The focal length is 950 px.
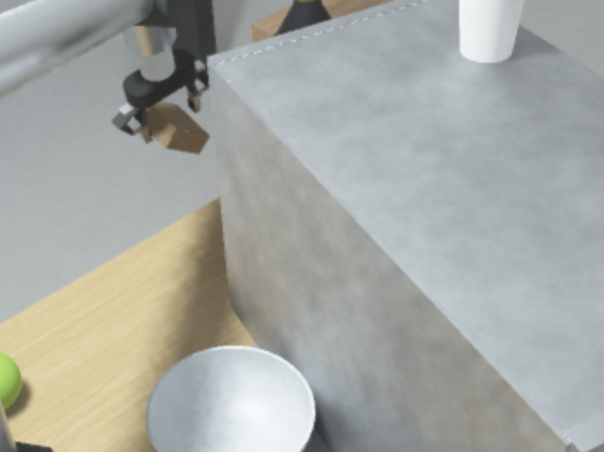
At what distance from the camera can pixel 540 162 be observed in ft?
2.445

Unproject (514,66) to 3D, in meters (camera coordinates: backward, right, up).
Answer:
(-0.852, 0.187, 0.141)

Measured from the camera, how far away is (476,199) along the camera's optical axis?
0.713m

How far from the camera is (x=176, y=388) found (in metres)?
0.945

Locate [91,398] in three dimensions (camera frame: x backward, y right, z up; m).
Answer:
(-0.983, -0.220, -0.181)

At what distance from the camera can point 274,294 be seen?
36.43 inches

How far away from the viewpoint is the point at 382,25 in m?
0.917

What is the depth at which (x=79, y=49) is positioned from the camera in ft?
2.575

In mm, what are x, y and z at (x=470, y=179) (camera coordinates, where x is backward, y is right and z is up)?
(-731, 127, 35)

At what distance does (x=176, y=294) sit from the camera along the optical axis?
43.25 inches

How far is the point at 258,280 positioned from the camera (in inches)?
37.63

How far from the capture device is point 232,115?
86.1 centimetres
